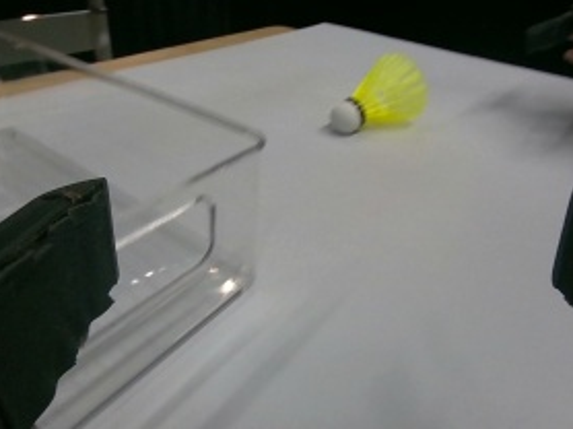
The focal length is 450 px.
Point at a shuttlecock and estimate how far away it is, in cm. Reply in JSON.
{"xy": [384, 102], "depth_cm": 38.2}
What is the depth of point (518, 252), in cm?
26.4
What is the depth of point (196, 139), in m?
0.216
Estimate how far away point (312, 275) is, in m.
0.233
